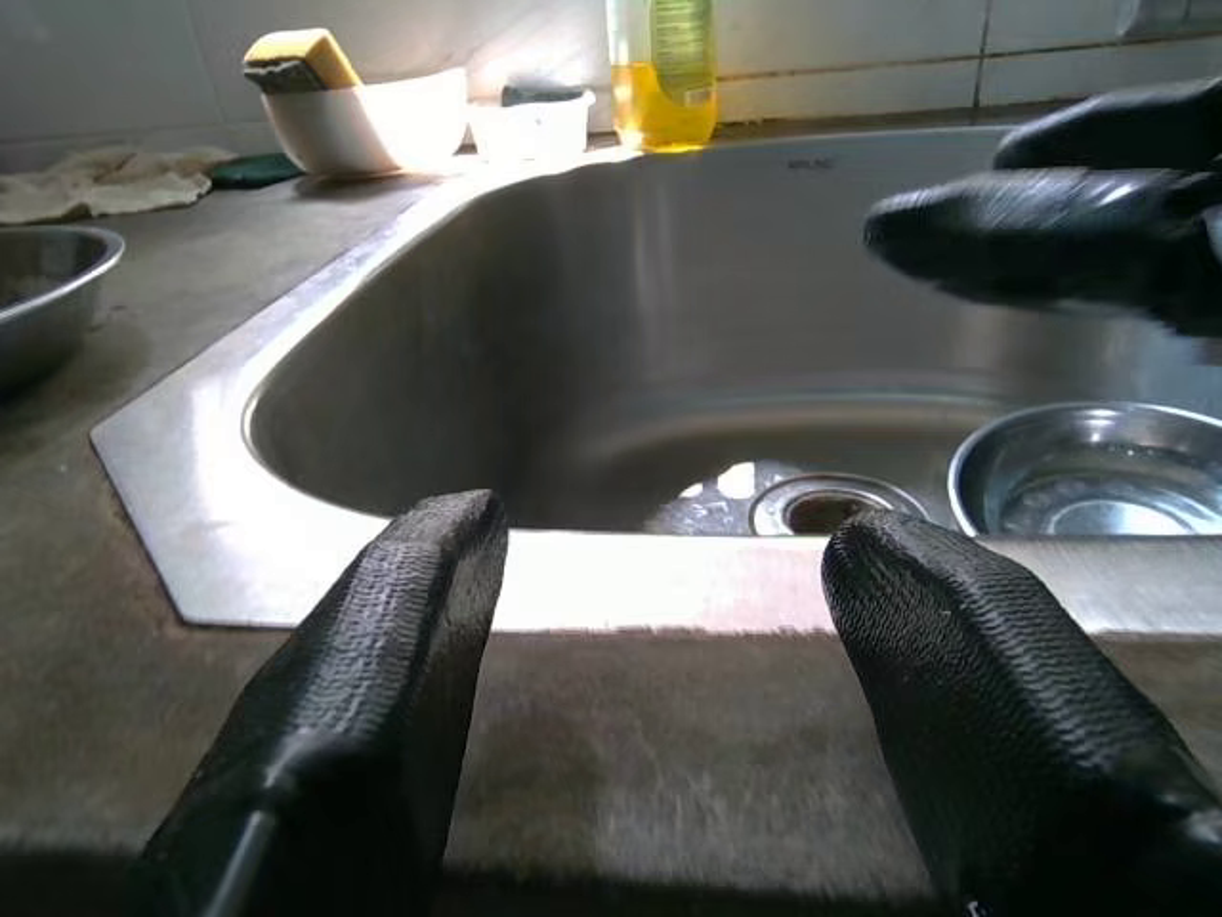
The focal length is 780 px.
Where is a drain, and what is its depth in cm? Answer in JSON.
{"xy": [808, 505], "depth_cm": 50.5}
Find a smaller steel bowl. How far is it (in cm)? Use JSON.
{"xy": [1058, 469], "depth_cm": 41.4}
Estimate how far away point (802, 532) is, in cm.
48.4
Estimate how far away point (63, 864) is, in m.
0.091
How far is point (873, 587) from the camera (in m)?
0.093
